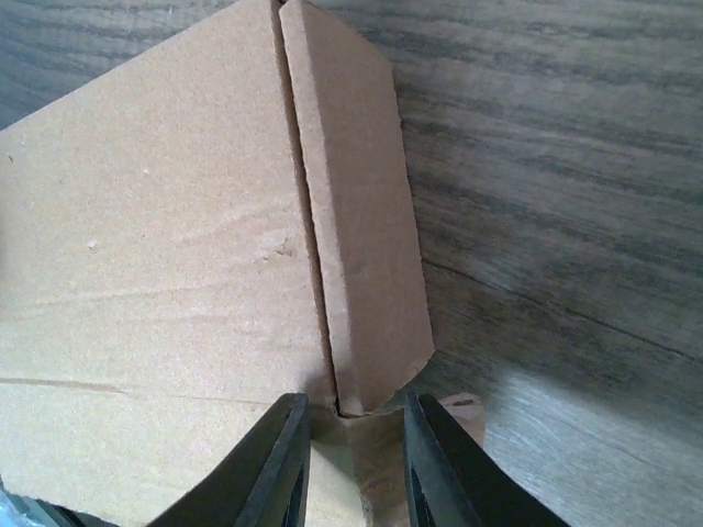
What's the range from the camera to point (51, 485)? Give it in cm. 16.0cm, roughly.
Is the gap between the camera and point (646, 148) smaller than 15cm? Yes
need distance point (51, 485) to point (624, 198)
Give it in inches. Roughly 8.4in.
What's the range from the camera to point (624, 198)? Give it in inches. It's about 4.2in away.
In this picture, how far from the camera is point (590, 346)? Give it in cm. 11.4cm, roughly.
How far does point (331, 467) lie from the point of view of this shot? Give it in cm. Estimated at 9.3cm.
